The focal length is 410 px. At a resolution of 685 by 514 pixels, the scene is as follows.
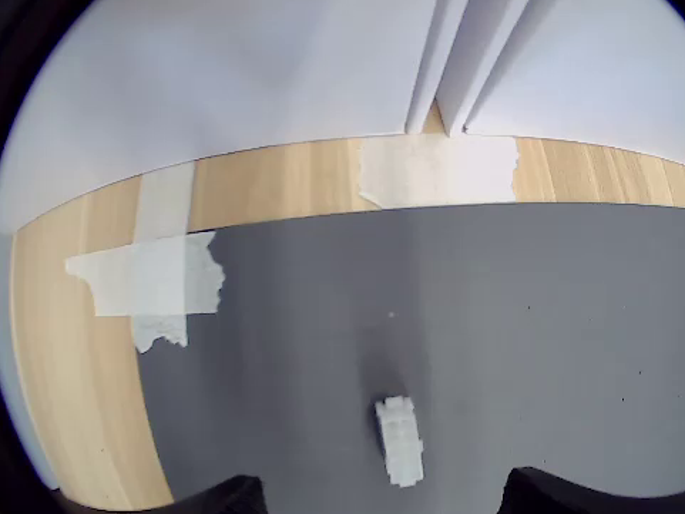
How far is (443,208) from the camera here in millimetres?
142

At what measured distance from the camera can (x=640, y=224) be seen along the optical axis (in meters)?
0.137

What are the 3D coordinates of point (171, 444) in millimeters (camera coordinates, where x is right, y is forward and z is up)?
(-74, 131, -76)

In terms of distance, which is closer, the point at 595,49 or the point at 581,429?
the point at 595,49

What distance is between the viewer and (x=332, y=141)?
14.9 cm

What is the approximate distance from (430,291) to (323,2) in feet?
0.339

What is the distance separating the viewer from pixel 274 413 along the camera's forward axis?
0.132 metres

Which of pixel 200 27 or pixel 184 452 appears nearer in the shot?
pixel 200 27

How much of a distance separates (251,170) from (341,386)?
0.284 feet

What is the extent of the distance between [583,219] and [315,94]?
115 millimetres

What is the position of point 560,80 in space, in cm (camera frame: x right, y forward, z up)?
(6.6, 9.5, 5.7)

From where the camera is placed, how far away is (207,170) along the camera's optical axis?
0.150 m

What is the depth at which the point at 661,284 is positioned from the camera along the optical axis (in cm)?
13.1

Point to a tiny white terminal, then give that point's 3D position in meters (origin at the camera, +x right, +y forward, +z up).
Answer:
[400,442], at (0.016, 0.106, -0.054)

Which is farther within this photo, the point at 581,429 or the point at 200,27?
the point at 581,429

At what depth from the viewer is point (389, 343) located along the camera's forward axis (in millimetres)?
134

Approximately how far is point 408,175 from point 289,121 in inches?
1.89

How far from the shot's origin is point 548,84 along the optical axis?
99 millimetres
